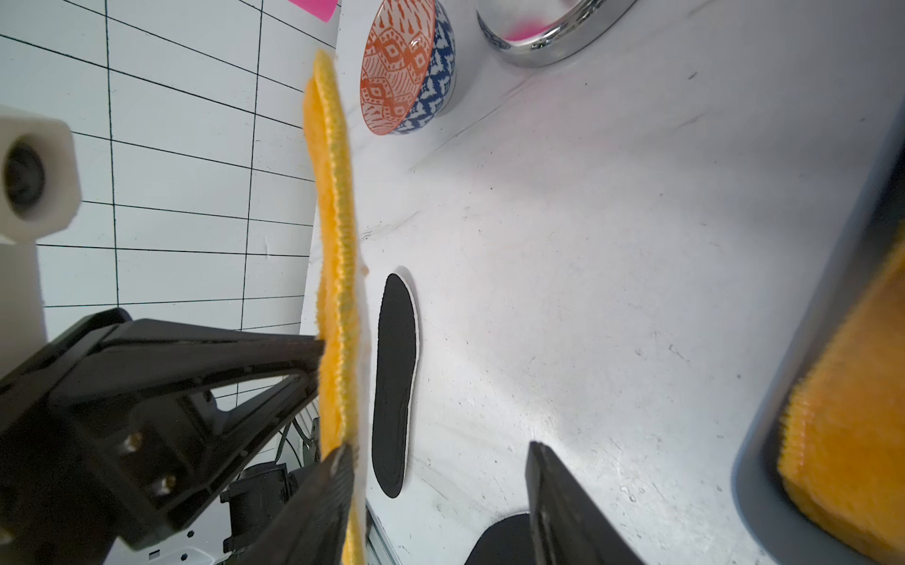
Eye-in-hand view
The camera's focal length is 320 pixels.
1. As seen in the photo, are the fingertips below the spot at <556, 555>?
No.
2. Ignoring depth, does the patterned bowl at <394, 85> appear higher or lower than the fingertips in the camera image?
The patterned bowl at <394, 85> is higher in the camera image.
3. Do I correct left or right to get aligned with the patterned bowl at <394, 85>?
From what I can see, left.
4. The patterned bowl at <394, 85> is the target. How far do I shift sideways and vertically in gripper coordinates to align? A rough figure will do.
It's 5cm left and 11cm up in the gripper's frame.
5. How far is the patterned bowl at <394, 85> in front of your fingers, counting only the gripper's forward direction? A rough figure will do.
About 30cm, forward only.
